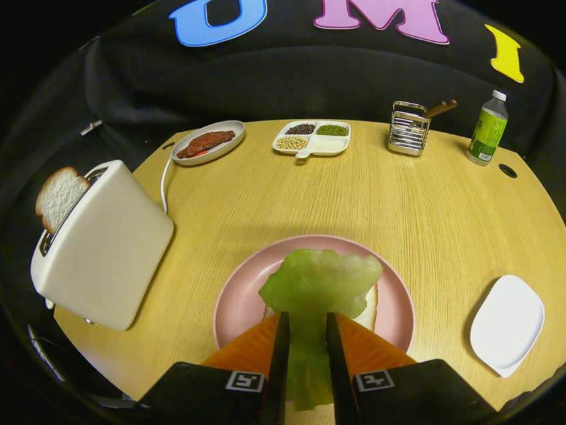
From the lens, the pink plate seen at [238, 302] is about 0.211 m away.
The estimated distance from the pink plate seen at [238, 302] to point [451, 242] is 0.288 m.
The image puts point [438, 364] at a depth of 0.050 m.
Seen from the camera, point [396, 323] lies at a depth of 0.168 m.
